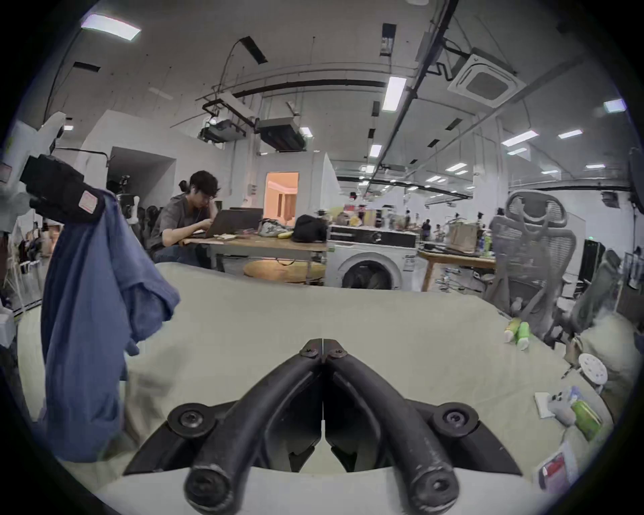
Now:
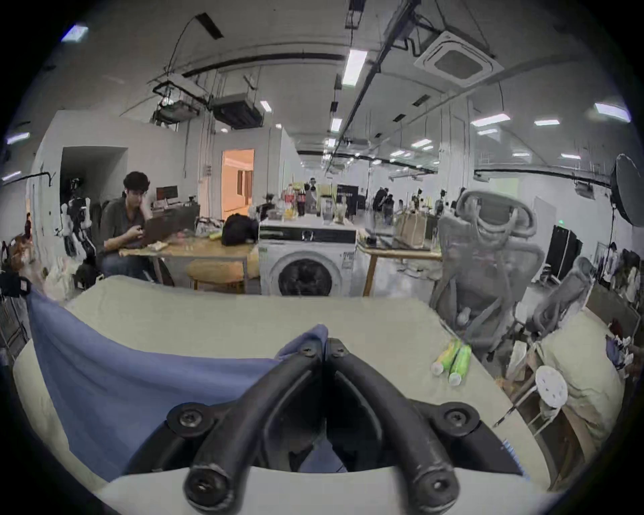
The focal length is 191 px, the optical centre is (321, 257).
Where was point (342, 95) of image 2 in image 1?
[380, 121]
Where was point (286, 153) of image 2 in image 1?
[328, 177]
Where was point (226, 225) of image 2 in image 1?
[298, 224]
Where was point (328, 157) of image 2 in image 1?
[366, 183]
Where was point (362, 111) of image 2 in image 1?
[398, 138]
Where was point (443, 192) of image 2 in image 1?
[480, 215]
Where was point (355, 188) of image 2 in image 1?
hidden
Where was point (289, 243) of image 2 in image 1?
[355, 245]
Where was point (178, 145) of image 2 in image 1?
[224, 163]
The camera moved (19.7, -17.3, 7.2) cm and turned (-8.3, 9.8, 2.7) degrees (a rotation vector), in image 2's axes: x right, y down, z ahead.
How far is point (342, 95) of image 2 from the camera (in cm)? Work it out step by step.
In image 1: (380, 121)
Lens distortion: too large to triangulate
Estimated depth: about 473.3 cm
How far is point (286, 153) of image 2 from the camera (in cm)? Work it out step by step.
In image 1: (328, 177)
Lens distortion: too large to triangulate
Estimated depth: about 566.0 cm
